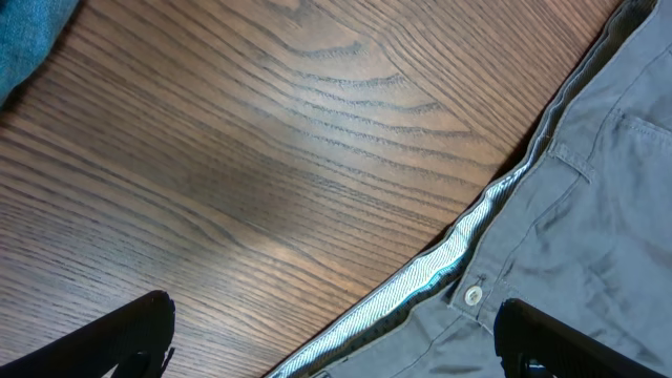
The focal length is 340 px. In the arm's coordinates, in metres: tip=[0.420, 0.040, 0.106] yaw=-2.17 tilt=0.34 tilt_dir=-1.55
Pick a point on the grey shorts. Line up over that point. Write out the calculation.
Grey shorts: pixel (565, 246)
Where the gripper would land: (281, 199)
Error right in the picture ≈ 0.227 m
Error up in the picture ≈ -0.056 m
Picture right, in the arm's axes = (cos(yaw), sin(yaw)) = (cos(-2.17), sin(-2.17)) = (-0.564, -0.826)
Picture up, in the arm's axes = (-sin(yaw), cos(yaw)) = (0.826, -0.564)
Move = error right × picture right + error up × picture up = 0.227 × (-0.564, -0.826) + (-0.056) × (0.826, -0.564) = (-0.174, -0.156) m
Goal = tip + move = (0.420, 0.040) + (-0.174, -0.156) = (0.246, -0.116) m
Distance to move = √((-0.174)² + (-0.156)²) = 0.234 m
Already lined up (within 0.02 m)? 0.234 ≥ 0.02, so no
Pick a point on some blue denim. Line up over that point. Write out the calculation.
Blue denim: pixel (34, 19)
Where the gripper would land: (281, 199)
Error right in the picture ≈ -0.095 m
Error up in the picture ≈ 0.086 m
Picture right, in the arm's axes = (cos(yaw), sin(yaw)) = (cos(-2.17), sin(-2.17)) = (-0.564, -0.826)
Picture up, in the arm's axes = (-sin(yaw), cos(yaw)) = (0.826, -0.564)
Move = error right × picture right + error up × picture up = -0.095 × (-0.564, -0.826) + 0.086 × (0.826, -0.564) = (0.125, 0.030) m
Goal = tip + move = (0.420, 0.040) + (0.125, 0.030) = (0.545, 0.070) m
Distance to move = √(0.125² + 0.030²) = 0.129 m
Already lined up (within 0.02 m)? 0.129 ≥ 0.02, so no
